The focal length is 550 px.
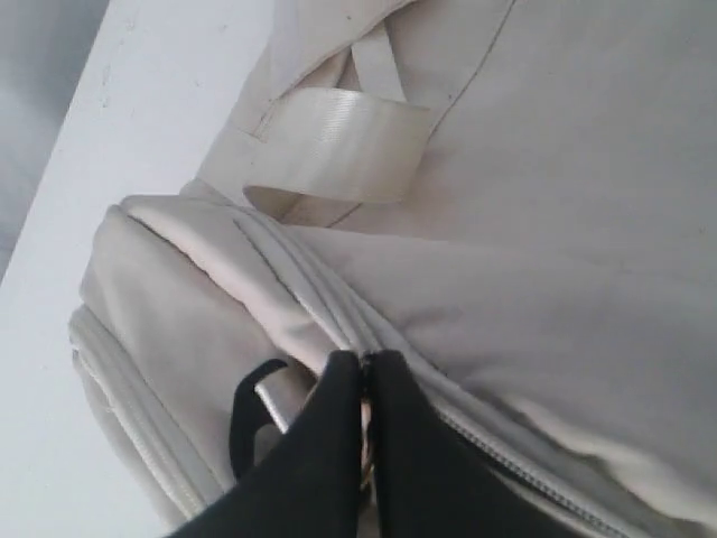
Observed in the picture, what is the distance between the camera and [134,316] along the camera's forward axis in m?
0.20

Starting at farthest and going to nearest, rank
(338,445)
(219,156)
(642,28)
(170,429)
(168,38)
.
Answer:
(168,38), (219,156), (642,28), (170,429), (338,445)

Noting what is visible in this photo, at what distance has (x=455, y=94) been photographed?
10.43 inches

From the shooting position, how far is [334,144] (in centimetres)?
22.9

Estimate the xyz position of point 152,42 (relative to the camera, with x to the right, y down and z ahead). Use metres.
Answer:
(-0.171, -0.170, 0.469)

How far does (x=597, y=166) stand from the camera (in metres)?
0.23

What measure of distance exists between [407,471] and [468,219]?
0.18 meters

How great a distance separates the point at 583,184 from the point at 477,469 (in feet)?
0.59

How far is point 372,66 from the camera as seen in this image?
275mm

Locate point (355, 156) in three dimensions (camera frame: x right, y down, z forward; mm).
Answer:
(0, -37, 230)

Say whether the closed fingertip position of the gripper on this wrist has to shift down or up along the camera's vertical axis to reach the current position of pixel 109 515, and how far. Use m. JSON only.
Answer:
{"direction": "down", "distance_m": 0.159}

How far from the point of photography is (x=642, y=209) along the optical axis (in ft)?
0.71

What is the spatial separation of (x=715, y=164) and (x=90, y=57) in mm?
503

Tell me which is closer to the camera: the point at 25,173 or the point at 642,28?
the point at 642,28

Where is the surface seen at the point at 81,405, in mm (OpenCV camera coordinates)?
(-208, 121, 421)

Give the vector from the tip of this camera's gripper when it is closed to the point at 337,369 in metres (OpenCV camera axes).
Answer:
(-0.005, -0.008, -0.015)

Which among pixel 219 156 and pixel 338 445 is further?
pixel 219 156

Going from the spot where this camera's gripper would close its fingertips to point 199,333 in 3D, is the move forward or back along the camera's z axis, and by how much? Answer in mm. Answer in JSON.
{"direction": "forward", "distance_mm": 71}

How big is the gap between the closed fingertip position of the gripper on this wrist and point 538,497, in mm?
79

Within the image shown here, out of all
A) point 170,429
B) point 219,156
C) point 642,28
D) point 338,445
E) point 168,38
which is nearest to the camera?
point 338,445

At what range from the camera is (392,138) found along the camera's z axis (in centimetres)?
23.3

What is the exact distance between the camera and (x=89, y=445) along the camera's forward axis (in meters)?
0.41

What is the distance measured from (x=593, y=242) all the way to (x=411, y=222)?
7.9 cm

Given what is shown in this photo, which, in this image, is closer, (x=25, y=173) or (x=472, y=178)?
(x=472, y=178)

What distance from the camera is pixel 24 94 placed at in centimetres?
52.8

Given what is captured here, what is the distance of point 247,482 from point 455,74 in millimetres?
234

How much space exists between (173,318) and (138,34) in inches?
14.71
